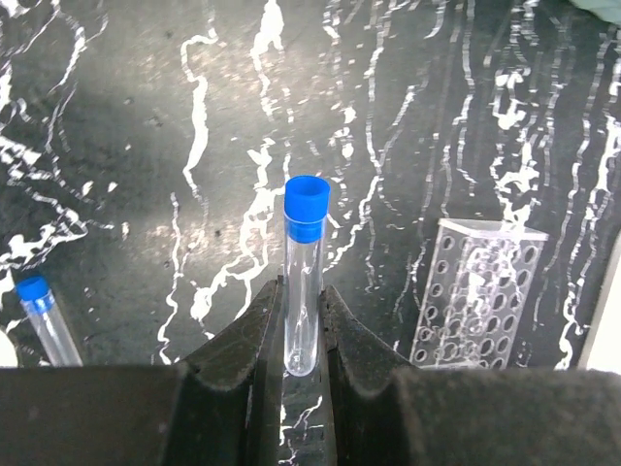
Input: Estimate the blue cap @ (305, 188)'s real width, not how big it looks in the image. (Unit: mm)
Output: 12 millimeters
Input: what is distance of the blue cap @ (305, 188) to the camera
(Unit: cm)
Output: 11.5 centimeters
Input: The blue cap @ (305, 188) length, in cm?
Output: 1.9 centimeters
